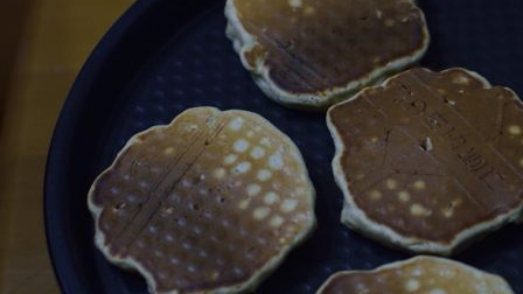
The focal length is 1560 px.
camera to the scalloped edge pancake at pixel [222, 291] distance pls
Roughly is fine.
642 millimetres.
